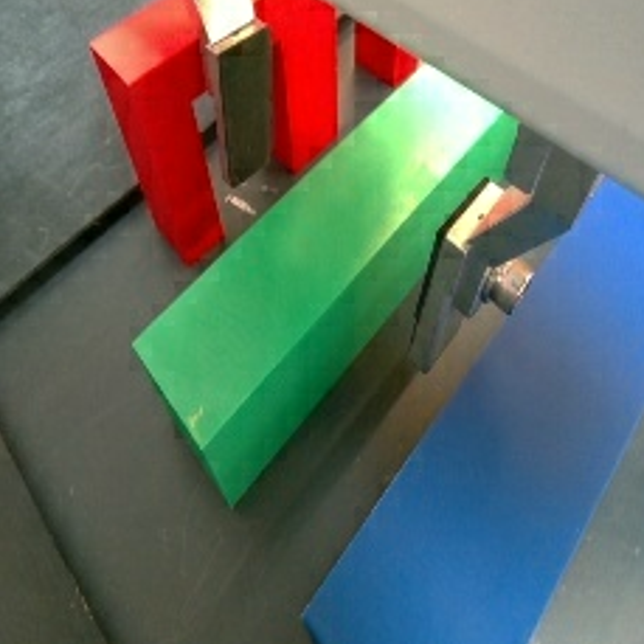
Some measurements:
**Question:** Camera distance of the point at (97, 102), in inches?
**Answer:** The distance from the camera to the point at (97, 102) is 7.8 in.

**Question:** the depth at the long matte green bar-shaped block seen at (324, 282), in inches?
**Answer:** From where the picture was taken, the long matte green bar-shaped block seen at (324, 282) is about 5.4 in away.

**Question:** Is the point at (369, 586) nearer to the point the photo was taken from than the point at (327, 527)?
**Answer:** yes

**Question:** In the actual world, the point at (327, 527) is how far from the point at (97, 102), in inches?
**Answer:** Going straight from the point at (327, 527) to the point at (97, 102) covers 6.8 in.

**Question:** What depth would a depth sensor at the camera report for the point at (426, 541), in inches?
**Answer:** The camera is separated from the point at (426, 541) by 4.0 in.

